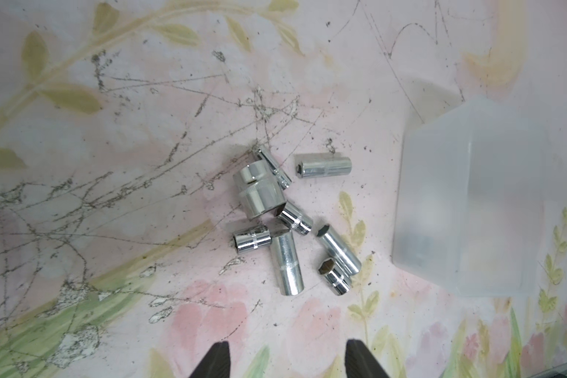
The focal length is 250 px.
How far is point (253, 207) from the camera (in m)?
0.17
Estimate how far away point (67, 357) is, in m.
0.15
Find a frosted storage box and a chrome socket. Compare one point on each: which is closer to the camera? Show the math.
Frosted storage box: at (460, 186), depth: about 18.9 cm
Chrome socket: at (337, 247), depth: about 21.0 cm
Comparison: 18.9 < 21.0
Closer: frosted storage box
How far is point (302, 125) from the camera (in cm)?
21.1
